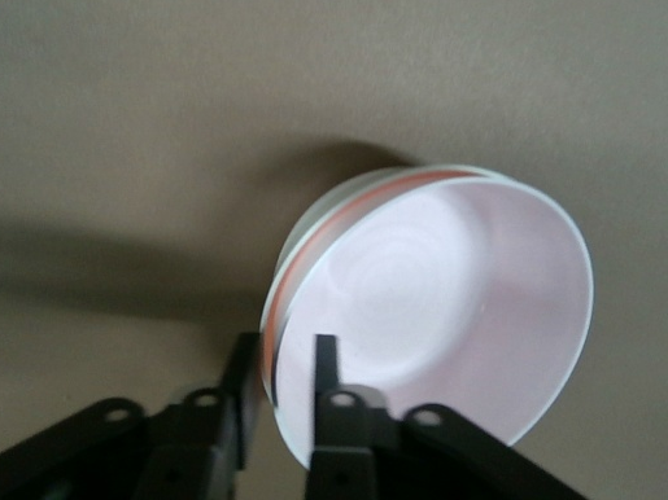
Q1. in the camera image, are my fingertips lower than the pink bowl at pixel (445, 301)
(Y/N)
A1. Y

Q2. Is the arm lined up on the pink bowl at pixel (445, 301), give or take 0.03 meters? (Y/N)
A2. N

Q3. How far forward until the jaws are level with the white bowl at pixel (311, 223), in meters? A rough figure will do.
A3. approximately 0.01 meters

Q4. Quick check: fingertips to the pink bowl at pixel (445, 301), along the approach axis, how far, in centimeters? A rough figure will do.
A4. approximately 4 centimeters

